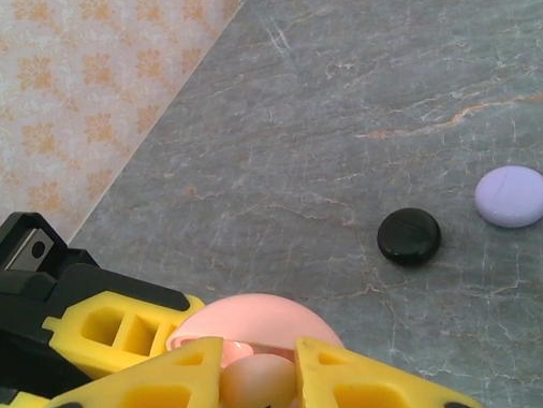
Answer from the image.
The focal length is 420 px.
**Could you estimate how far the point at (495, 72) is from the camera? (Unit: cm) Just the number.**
39.6

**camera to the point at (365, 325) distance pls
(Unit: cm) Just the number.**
33.0

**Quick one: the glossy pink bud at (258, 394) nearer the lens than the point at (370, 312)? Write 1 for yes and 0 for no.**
1

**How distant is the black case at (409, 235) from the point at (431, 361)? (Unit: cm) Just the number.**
9.2

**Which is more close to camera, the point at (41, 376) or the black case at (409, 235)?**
point at (41, 376)

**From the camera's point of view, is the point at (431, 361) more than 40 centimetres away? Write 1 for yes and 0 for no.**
0

